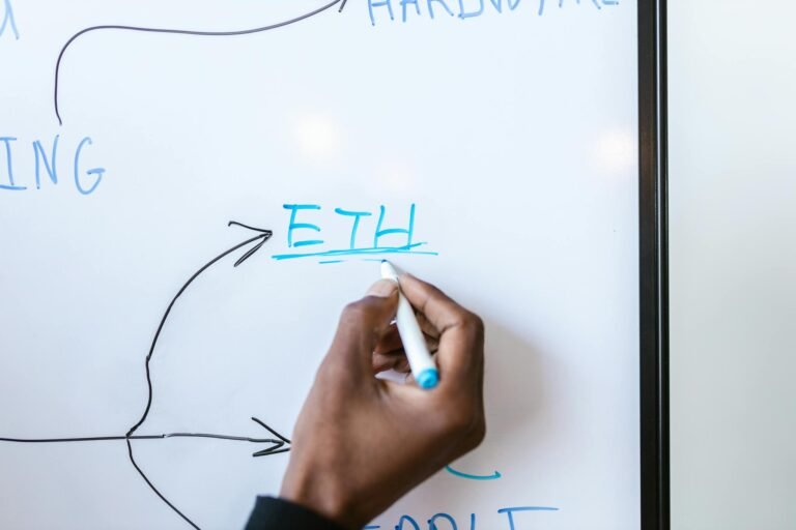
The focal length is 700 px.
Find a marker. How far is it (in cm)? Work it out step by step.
Pixel: (413, 336)
Opposite edges: (385, 260), (430, 388)
Size in pixels = √((430 - 385)² + (388 - 260)²) = 136 px
True size ≈ 11.0 cm
Distance = focal length · true size / size in pixels = 700 · 11.0 / 136 = 56.6 cm
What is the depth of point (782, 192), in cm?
64.4
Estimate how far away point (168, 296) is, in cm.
66.1
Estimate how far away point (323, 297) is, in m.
0.655
